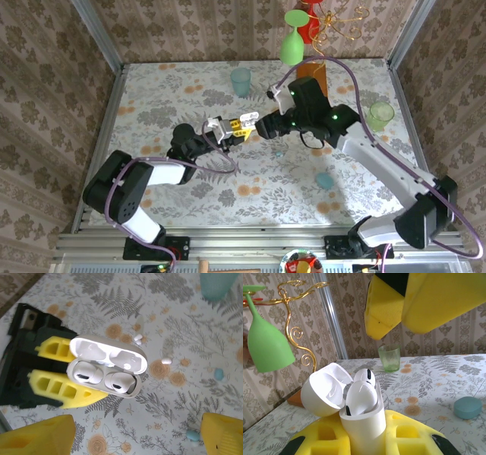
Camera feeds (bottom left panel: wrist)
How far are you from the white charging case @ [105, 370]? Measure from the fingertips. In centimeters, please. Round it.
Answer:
5 cm
